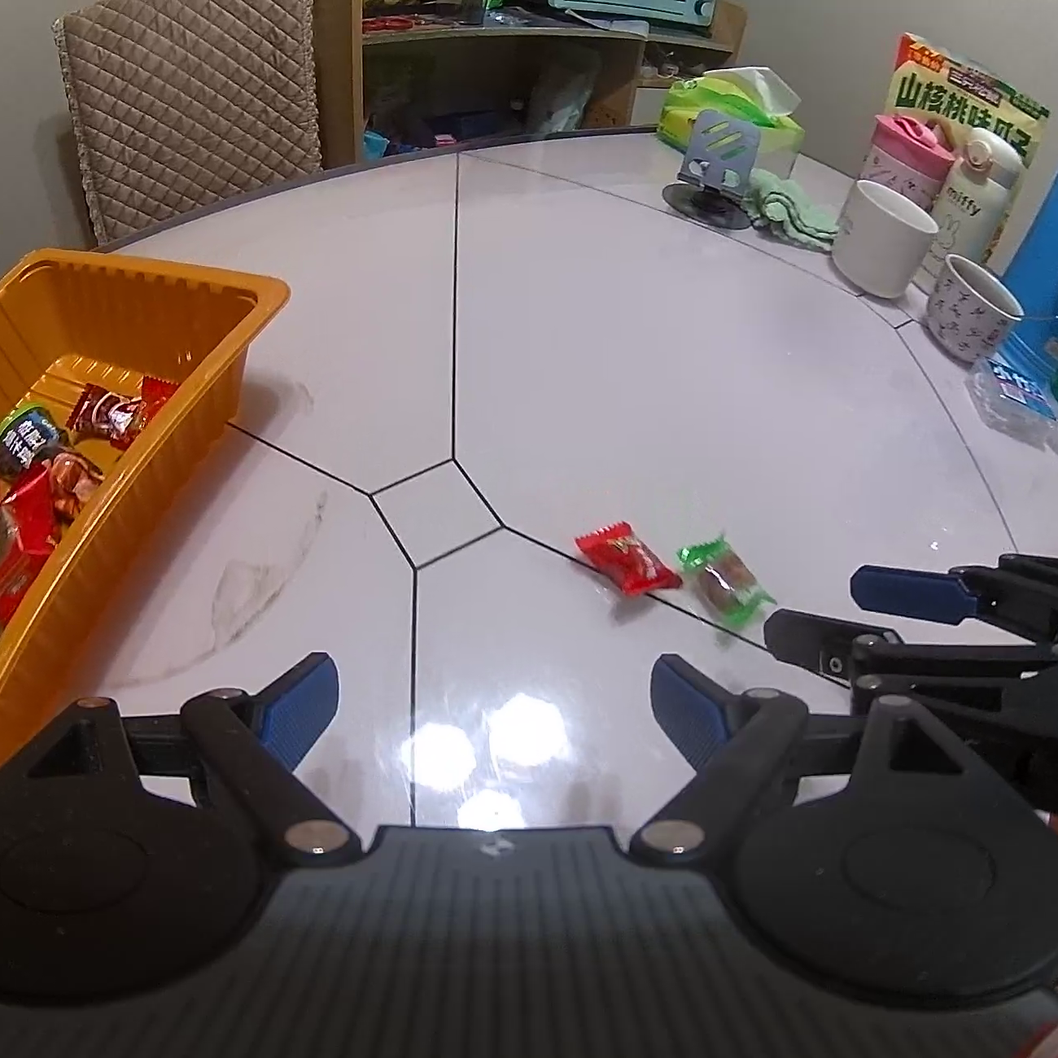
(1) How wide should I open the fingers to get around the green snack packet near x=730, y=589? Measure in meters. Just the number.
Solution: 0.023
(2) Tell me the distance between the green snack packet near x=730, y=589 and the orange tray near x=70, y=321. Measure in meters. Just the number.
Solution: 0.400
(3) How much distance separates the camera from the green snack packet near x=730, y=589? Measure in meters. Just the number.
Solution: 0.242
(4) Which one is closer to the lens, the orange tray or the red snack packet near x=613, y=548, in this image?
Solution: red snack packet
